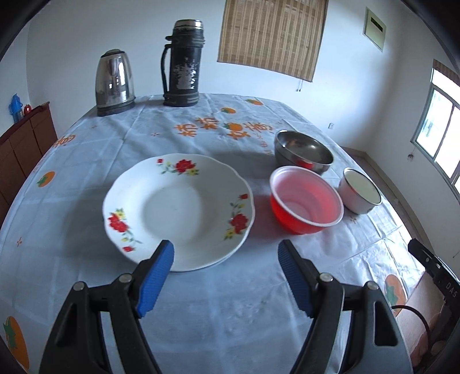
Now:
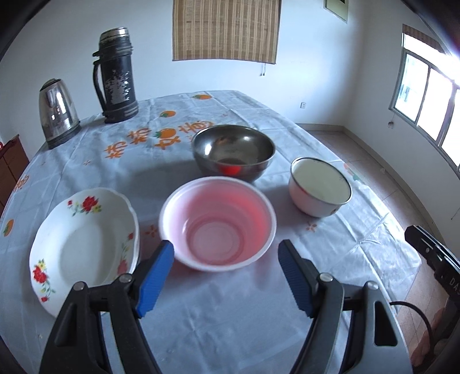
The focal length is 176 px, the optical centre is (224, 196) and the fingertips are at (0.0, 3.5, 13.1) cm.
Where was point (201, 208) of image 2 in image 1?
[285, 189]
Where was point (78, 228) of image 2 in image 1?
[167, 186]
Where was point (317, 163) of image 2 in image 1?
[358, 174]
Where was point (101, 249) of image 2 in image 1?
[199, 208]
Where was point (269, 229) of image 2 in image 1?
[339, 210]
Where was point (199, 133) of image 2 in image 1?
[279, 132]
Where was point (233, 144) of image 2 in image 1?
[301, 148]
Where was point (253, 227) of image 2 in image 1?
[324, 209]
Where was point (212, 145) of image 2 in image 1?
[286, 145]
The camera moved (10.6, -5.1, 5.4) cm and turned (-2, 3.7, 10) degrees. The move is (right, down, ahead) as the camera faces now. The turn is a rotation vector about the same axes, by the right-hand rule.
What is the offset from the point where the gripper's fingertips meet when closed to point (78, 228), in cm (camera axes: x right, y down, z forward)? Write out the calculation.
Match in image 1: (167, 186)
Lens distortion: too large to triangulate
Depth by eye ~ 17.9 cm
Right of the camera ~ -20.4 cm
Down from the camera ~ 4.4 cm
Offset = (right, down, depth) - fingertips = (-20.4, 4.4, 17.9) - (0.0, 3.5, 13.1) = (-20.4, 0.9, 4.8) cm
Between the fingers? no
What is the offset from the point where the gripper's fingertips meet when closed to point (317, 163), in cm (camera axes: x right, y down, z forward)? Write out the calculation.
Match in image 1: (358, 174)
Lens distortion: too large to triangulate
Depth by eye ~ 26.9 cm
Right of the camera ~ 15.9 cm
Down from the camera ~ -5.8 cm
Offset = (right, down, depth) - fingertips = (15.9, -5.8, 26.9) - (0.0, 3.5, 13.1) = (15.9, -9.3, 13.8) cm
Between the fingers? no
